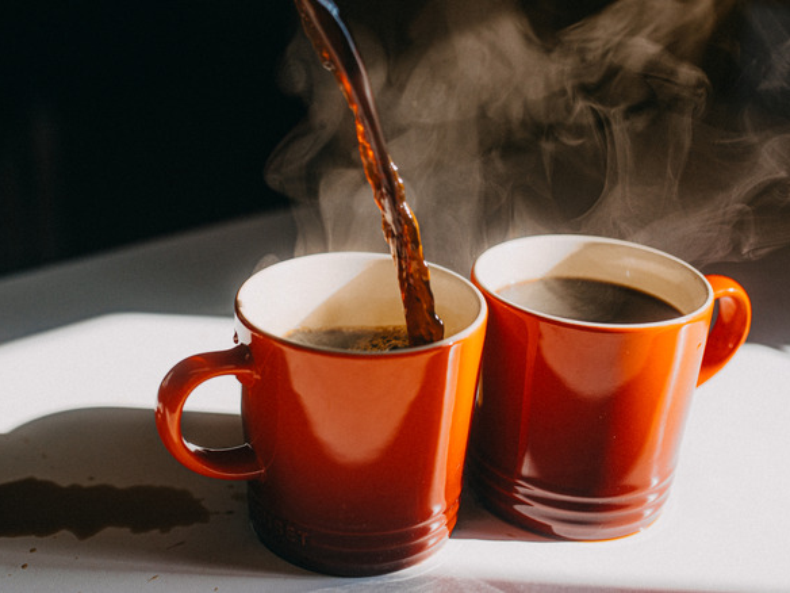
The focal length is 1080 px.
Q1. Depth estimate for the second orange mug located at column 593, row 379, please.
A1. 15.3 inches.

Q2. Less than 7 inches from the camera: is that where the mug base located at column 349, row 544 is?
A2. No.

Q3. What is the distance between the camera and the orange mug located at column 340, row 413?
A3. 14.6 inches.

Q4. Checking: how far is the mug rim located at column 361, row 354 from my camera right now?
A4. 14.3 inches.

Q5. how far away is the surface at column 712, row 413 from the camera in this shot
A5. 20.0 inches.

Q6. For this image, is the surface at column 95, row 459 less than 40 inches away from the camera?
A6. Yes.

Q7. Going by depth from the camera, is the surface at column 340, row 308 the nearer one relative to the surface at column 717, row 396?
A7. Yes.

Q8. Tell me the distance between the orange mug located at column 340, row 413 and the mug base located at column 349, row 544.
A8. 2.1 inches.

